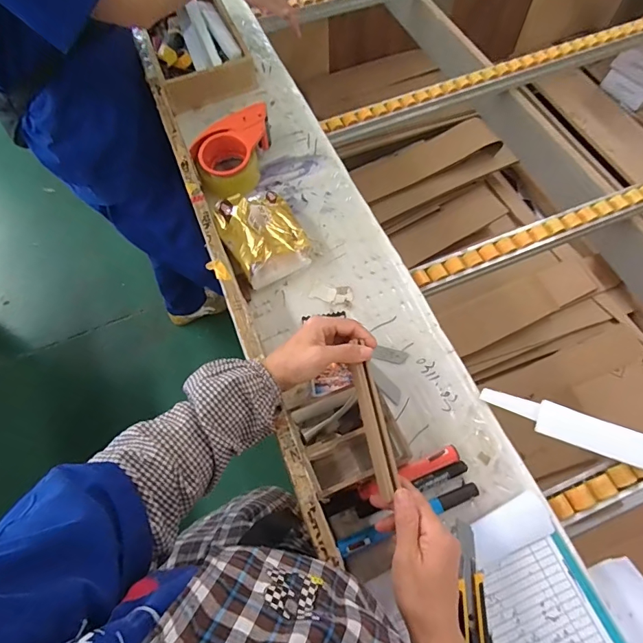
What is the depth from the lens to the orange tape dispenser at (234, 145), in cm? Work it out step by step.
Edge pixels: (231, 113), (230, 197)
Real span parallel to the image plane ≈ 14.1 cm
Apparent span = √((231 - 230)² + (197 - 113)²) = 84 px
Focal length ≈ 410 px
Depth = focal length × real span / apparent span = 410 × 14.1 / 84 = 68.8 cm
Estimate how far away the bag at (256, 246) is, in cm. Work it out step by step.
Edge pixels: (237, 196), (285, 277)
Real span parallel to the image plane ≈ 14.0 cm
Apparent span = √((285 - 237)² + (277 - 196)²) = 94 px
Depth = focal length × real span / apparent span = 410 × 14.0 / 94 = 61.1 cm
